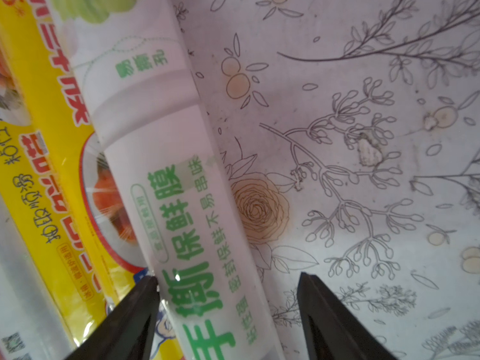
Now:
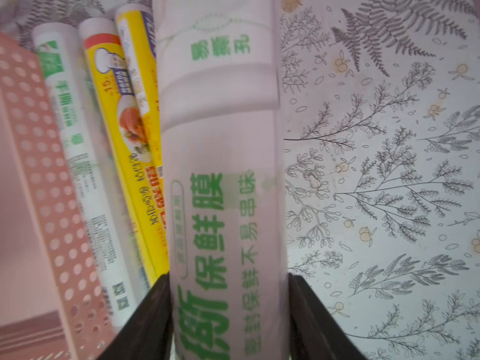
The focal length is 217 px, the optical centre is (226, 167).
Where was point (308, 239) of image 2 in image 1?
[346, 261]
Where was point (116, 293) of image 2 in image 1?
[10, 349]
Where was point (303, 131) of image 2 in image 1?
[350, 37]
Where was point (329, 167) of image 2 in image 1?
[404, 122]
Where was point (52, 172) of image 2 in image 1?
out of view
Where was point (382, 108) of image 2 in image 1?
out of view
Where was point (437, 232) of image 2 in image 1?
out of view
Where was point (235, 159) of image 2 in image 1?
moved
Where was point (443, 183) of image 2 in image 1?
out of view
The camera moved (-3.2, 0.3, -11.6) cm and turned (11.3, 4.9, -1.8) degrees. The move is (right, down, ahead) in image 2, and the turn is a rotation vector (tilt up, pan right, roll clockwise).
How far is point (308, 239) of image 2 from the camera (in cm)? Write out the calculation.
In image 1: (346, 261)
Lens distortion: small, but non-square pixels can throw off triangulation
Estimated depth ≈ 22.9 cm
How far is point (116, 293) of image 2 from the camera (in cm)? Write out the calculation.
In image 1: (10, 349)
Lens distortion: small, but non-square pixels can throw off triangulation
Estimated depth ≈ 20.8 cm
